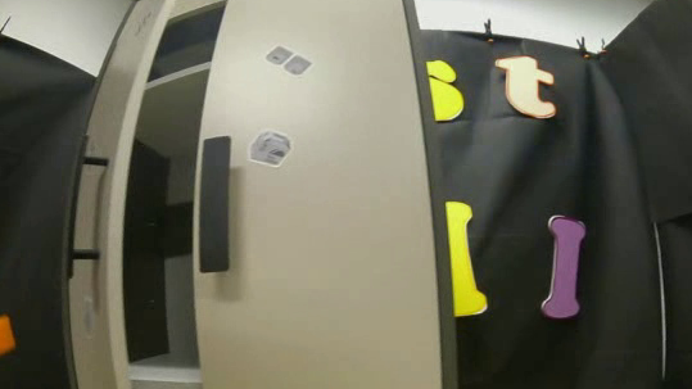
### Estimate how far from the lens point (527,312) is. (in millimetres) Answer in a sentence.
Along the camera's viewing axis, point (527,312) is 901 mm out.

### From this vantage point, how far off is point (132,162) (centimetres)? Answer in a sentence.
Point (132,162) appears at a camera distance of 71.1 cm.

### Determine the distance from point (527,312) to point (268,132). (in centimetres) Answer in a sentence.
A straight line from point (527,312) to point (268,132) would be 79.0 cm long.

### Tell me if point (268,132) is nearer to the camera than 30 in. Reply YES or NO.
YES.

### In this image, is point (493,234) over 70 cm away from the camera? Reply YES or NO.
YES.

